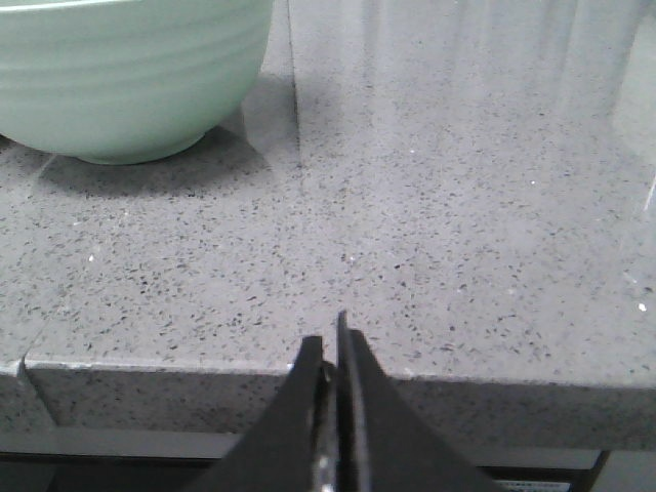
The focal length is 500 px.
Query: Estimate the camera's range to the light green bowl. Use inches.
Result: About 8.7 inches
